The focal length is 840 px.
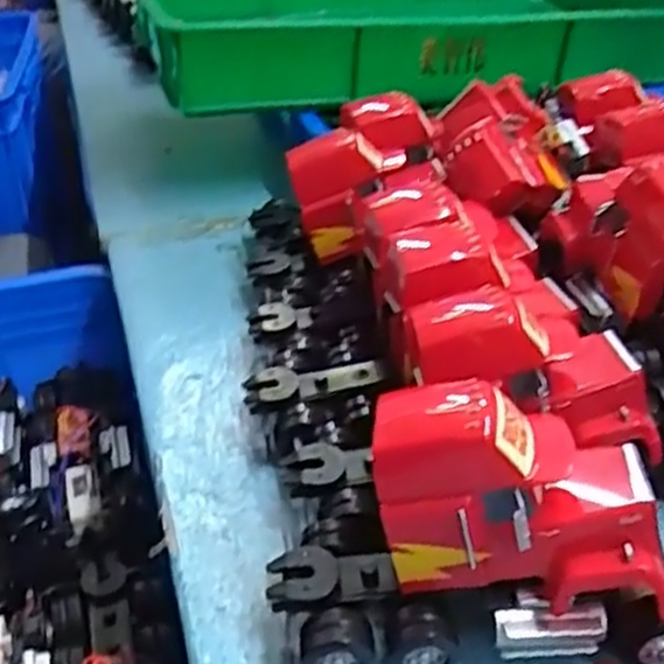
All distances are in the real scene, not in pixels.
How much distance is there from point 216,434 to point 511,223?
24.8 cm

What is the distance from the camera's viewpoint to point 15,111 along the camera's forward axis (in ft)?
3.789

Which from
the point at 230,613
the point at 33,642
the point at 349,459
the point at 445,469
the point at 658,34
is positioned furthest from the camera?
the point at 658,34

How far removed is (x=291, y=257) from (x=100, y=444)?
0.204 metres

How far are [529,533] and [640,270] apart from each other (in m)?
0.187

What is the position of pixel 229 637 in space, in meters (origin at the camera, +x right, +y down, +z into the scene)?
(-0.049, 0.145, 0.400)

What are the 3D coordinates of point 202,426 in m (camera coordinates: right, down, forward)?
(-0.080, 0.058, 0.517)

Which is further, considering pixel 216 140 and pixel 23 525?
pixel 216 140

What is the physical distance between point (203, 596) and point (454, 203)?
0.888ft

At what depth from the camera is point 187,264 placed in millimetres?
687

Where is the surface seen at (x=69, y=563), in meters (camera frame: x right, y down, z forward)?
(-0.182, 0.160, 0.581)

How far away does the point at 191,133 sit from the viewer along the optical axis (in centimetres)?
86.1

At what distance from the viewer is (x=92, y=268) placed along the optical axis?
703 millimetres

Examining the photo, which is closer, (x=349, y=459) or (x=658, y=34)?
(x=349, y=459)

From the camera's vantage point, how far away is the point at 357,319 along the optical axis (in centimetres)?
55.8

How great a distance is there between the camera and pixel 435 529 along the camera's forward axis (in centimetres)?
35.7

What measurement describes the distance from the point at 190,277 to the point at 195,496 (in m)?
0.241

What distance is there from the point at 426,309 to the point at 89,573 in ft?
0.985

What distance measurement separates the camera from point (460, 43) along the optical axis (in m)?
0.760

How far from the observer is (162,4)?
87.0cm

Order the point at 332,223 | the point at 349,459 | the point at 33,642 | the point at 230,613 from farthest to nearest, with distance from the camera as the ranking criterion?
the point at 332,223 > the point at 33,642 > the point at 349,459 > the point at 230,613

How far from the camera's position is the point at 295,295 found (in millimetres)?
588

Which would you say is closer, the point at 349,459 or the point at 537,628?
the point at 537,628
